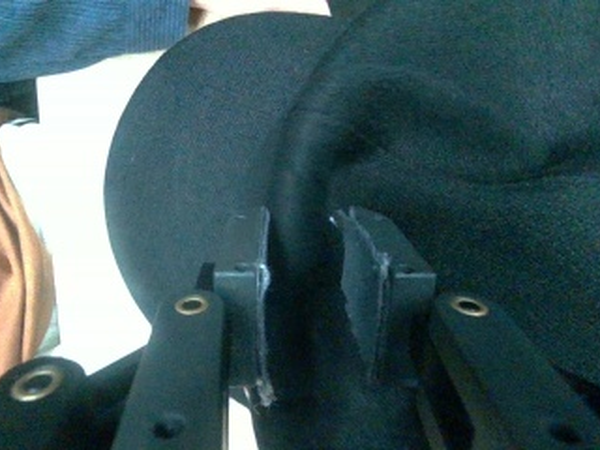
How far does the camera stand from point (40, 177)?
12.92 inches

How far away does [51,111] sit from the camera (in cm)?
31.7

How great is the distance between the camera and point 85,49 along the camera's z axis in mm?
294

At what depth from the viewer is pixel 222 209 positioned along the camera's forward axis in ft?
0.478

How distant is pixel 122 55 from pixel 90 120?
0.060m

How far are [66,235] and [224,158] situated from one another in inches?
9.31

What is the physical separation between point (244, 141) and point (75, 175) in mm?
238

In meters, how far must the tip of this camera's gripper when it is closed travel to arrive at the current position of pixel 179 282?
0.061

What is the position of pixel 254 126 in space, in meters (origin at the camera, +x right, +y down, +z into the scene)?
(-0.017, -0.035, 0.146)

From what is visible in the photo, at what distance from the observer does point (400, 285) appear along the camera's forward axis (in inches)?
3.01

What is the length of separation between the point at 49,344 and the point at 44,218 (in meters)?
0.123

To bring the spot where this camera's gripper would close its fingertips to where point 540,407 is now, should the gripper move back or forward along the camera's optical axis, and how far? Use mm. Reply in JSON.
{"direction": "back", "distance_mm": 59}

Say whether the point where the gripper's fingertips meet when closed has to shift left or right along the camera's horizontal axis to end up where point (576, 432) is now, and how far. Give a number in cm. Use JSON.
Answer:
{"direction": "right", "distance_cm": 3.3}

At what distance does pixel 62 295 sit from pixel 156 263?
215 mm

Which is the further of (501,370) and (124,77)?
(124,77)

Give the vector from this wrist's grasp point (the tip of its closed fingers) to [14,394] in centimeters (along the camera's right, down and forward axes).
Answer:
(-3.8, 1.7, -6.0)

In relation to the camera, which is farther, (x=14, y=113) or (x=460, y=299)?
(x=14, y=113)

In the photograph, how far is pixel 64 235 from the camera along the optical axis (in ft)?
1.038

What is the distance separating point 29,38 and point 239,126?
0.229 metres

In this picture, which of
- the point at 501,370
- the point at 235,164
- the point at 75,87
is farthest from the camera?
the point at 75,87

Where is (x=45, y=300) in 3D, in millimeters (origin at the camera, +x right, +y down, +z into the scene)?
(-223, 67, 339)

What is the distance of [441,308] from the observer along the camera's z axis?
72 mm

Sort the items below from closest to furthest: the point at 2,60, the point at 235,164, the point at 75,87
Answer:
the point at 235,164 → the point at 2,60 → the point at 75,87

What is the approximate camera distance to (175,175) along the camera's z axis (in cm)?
15.3

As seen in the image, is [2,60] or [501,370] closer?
[501,370]

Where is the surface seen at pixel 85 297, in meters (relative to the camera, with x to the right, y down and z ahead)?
(-0.174, 0.059, 0.317)

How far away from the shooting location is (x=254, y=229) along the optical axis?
9.4 cm
